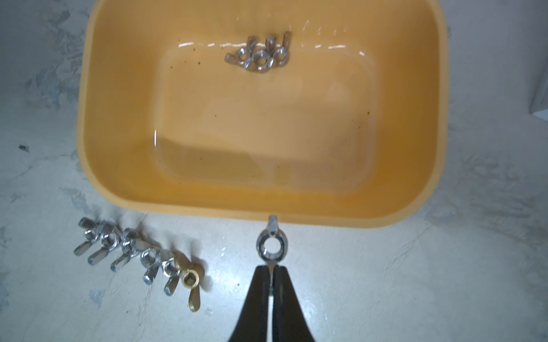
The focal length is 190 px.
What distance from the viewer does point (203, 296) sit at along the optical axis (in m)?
0.192

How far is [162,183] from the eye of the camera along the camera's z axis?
0.609ft

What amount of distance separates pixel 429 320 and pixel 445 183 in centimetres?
12.0

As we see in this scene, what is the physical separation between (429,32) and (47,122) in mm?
367

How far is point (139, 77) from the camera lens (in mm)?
179

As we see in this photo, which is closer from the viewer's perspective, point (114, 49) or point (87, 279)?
point (114, 49)

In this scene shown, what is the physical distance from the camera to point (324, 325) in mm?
184

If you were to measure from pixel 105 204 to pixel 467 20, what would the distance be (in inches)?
16.10

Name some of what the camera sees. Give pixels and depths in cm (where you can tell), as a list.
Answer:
- wing nut [272,244]
- storage box [113,103]: 15.6 cm

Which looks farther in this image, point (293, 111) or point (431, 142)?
point (293, 111)

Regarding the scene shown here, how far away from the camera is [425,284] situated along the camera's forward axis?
18.1 centimetres

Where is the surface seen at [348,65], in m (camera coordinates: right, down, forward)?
(0.078, -0.097, 0.192)

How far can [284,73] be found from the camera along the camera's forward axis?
196 millimetres

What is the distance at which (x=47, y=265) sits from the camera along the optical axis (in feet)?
0.668

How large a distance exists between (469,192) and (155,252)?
1.015ft

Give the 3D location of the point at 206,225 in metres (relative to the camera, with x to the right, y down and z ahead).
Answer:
(-0.065, 0.053, 0.196)

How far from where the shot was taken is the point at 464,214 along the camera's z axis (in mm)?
182

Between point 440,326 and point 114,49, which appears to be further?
point 440,326
